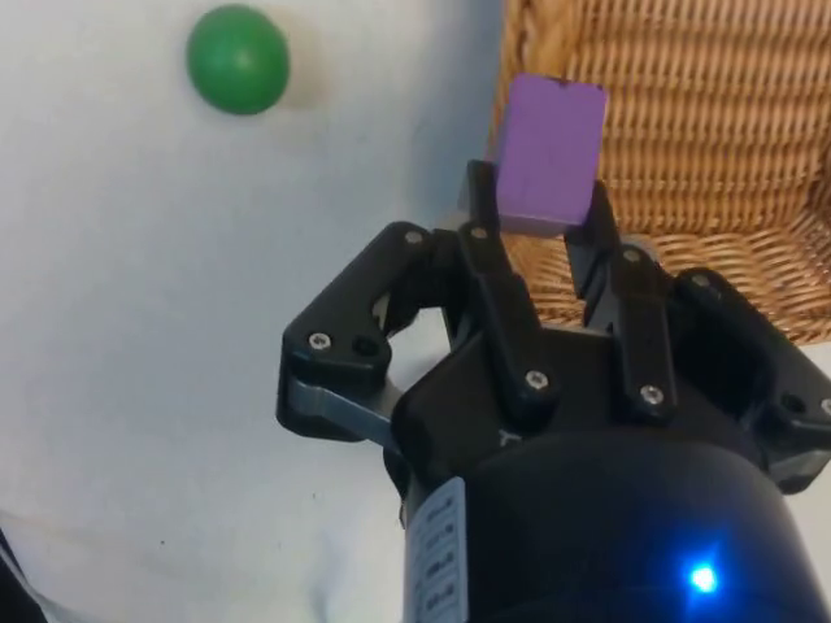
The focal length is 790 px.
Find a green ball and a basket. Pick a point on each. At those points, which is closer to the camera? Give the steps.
Green ball: pixel (236, 60), depth ~ 32.5 cm
Basket: pixel (701, 116), depth ~ 35.8 cm
Depths: 32.5 < 35.8
Answer: green ball
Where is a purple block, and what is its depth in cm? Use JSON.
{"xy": [548, 153], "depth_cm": 21.1}
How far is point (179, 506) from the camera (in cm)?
57.1
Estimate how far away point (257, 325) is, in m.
0.462
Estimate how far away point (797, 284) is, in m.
0.382
